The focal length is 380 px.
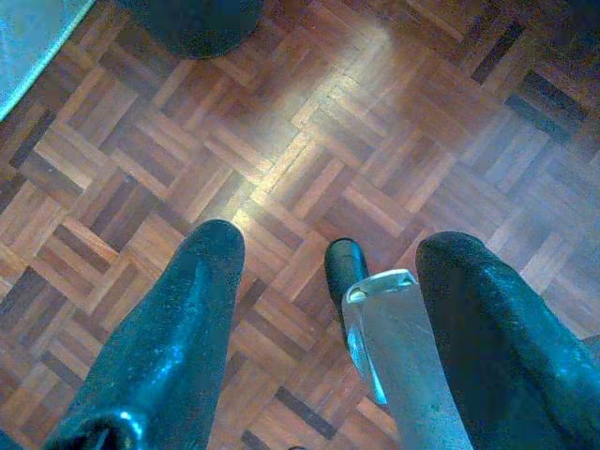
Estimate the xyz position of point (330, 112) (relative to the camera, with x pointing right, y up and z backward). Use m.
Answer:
(0.052, 0.196, -0.662)

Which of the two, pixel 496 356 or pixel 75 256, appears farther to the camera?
pixel 75 256

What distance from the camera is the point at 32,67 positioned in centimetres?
67.7

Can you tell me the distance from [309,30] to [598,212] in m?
0.592

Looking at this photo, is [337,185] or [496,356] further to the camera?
[337,185]

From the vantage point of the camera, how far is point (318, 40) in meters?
0.667

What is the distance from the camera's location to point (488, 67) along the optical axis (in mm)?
657

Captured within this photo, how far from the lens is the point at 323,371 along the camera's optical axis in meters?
0.653

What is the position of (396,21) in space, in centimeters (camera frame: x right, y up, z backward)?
(16.9, 36.0, -66.3)

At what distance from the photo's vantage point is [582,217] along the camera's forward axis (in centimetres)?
64.5

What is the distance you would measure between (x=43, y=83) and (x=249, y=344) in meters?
0.604

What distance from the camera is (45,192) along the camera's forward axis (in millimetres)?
688

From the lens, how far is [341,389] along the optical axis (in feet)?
2.138

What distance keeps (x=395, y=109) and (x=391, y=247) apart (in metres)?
0.242

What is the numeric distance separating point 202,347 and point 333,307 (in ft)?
1.996

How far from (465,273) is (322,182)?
23.20 inches

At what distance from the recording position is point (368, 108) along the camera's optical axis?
660mm

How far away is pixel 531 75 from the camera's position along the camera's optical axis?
0.655m

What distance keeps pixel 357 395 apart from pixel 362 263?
233 mm

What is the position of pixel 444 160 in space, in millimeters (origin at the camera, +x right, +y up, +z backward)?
(250, 111, -654)

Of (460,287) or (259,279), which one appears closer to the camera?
(460,287)
